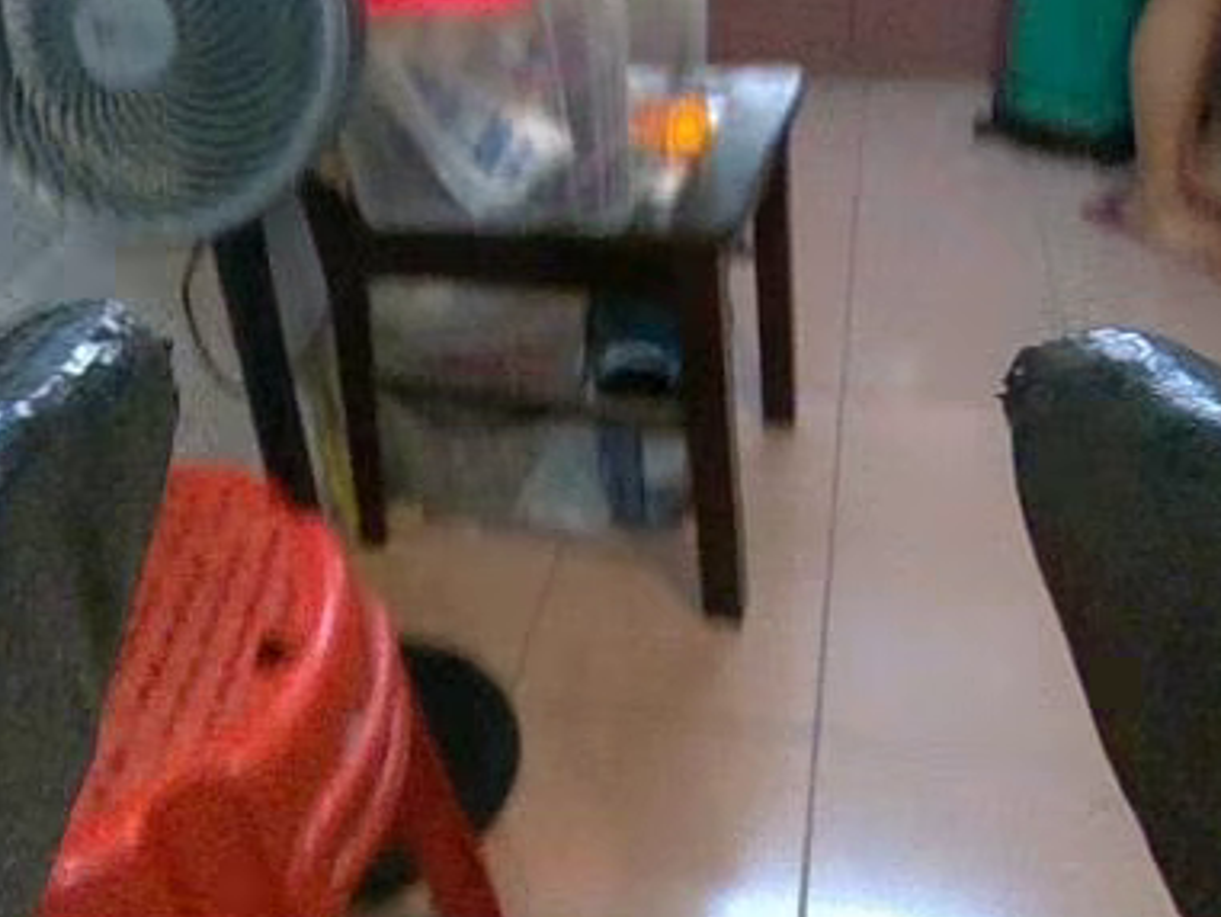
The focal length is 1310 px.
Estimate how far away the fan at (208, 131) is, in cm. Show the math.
Real size ≈ 19.1 cm
Edges: (112, 216), (356, 4)
Apparent size = √((356 − 112)² + (216 − 4)²) = 323 px
Distance from the camera = focal length × real size / apparent size = 1310 × 19.1 / 323 = 77.5 cm
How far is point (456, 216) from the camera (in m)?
1.082
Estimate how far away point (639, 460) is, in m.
1.303
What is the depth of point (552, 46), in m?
0.977
